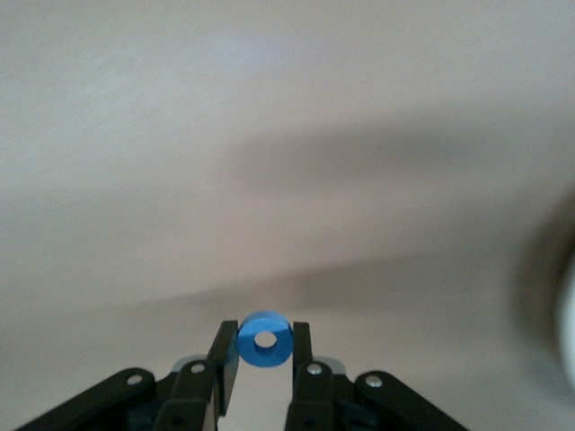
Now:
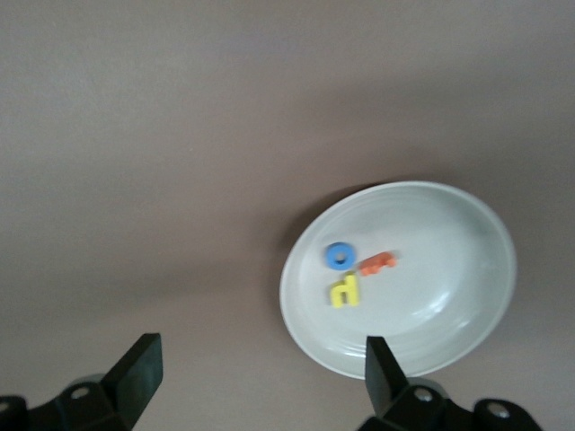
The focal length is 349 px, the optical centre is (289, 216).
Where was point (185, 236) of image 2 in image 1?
[417, 193]
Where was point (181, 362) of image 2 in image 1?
hidden
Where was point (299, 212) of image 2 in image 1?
out of view
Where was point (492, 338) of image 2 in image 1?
out of view
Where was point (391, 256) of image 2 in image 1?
out of view
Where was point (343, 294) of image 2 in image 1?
out of view
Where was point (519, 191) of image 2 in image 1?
out of view
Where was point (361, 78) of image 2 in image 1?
out of view
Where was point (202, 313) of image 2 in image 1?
[409, 319]
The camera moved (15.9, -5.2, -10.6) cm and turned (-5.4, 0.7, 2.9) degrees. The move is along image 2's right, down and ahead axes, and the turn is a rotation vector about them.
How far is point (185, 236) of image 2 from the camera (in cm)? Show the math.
Match in image 1: (417, 193)
Lens distortion: small
Without the rotation = (417, 193) rotated by (5.4, -0.7, -2.9) degrees = (411, 153)
Shift in x = 411 − 185 = 226 px
Pixels from centre = 411 − 289 = 122 px
Depth = (focal length × move right − pixels from centre × move ahead) ÷ shift = (349 × 15.9 − 122 × (-10.6)) ÷ 226 = (5549.1 − (-1293.2)) ÷ 226 = 6842.3 ÷ 226 = 30.3 cm
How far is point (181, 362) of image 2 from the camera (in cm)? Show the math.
Match in image 1: hidden, so can't triangulate
Depth ≈ 35.2 cm
